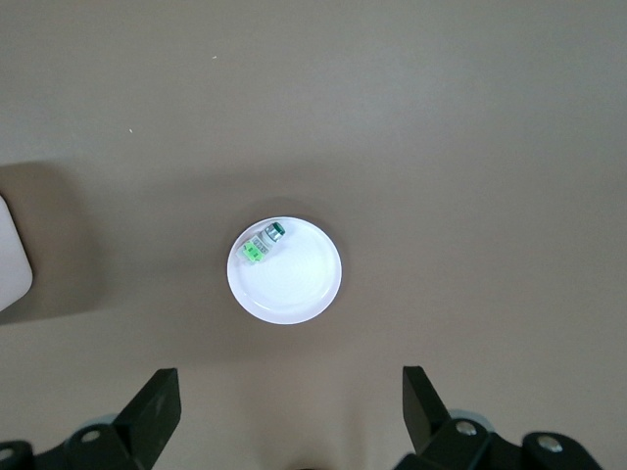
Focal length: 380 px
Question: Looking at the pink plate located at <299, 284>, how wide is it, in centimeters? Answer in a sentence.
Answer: The real-world width of the pink plate located at <299, 284> is close to 18.5 centimetres.

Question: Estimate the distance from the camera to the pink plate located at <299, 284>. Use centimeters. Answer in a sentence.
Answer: From the lens, the pink plate located at <299, 284> is about 63.4 centimetres away.

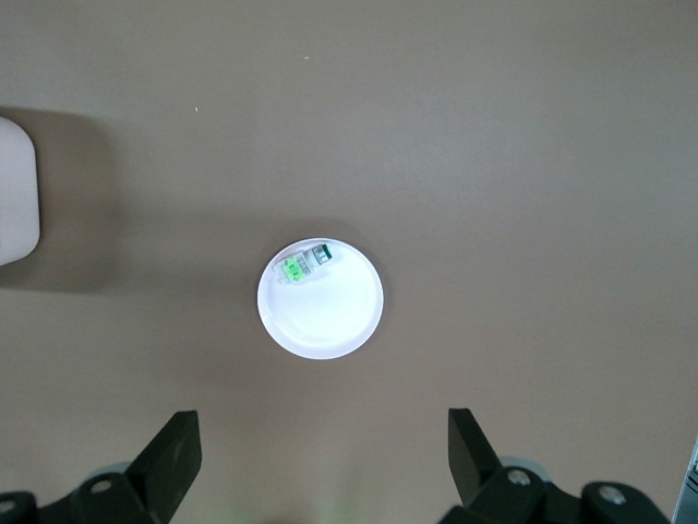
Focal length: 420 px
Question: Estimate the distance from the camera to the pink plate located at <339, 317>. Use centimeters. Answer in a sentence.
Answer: From the lens, the pink plate located at <339, 317> is about 64.1 centimetres away.

